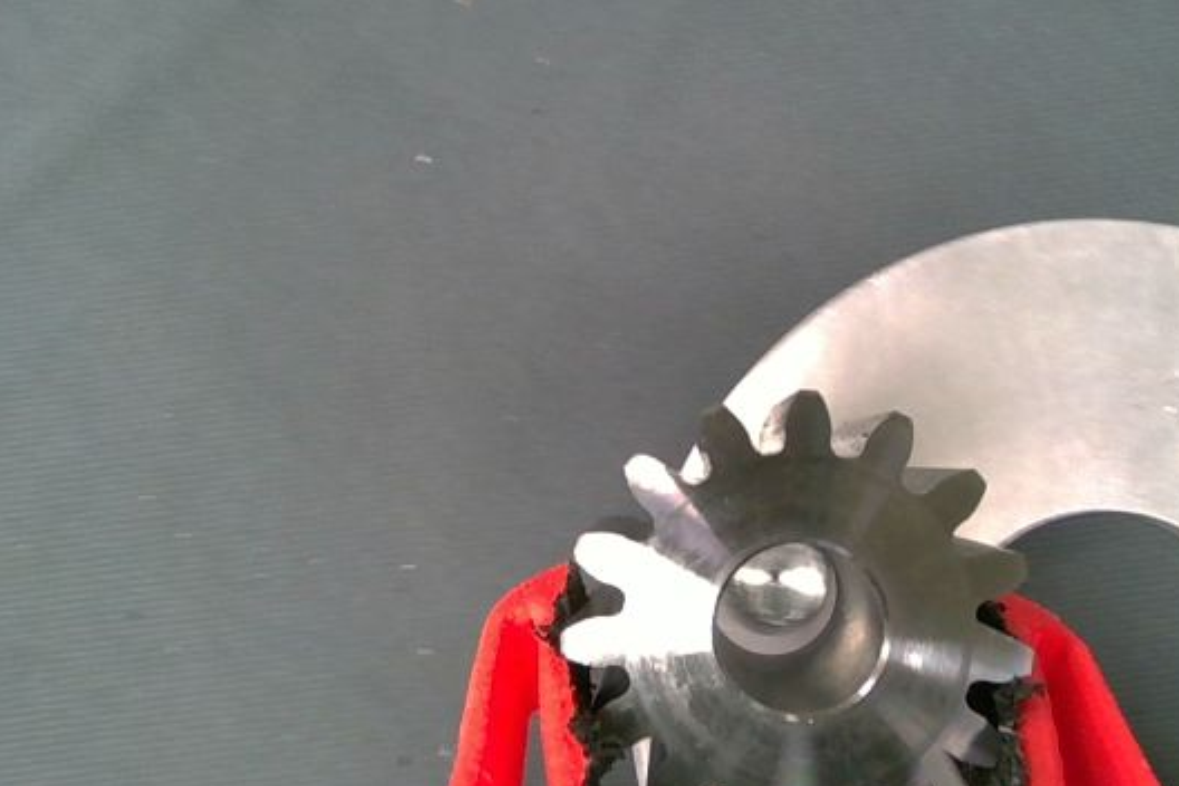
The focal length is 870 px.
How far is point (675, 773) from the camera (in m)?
0.07
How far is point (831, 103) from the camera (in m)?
0.13
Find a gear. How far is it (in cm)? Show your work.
Location: (796, 641)
Edge pixels: (604, 729), (973, 544)
Span in the image = √((973 − 604)² + (729 − 544)²) = 413 px
True span ≈ 3.7 cm
Depth = focal length × true span / span in the image = 870 × 3.7 / 413 = 7.8 cm
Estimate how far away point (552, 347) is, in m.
0.13
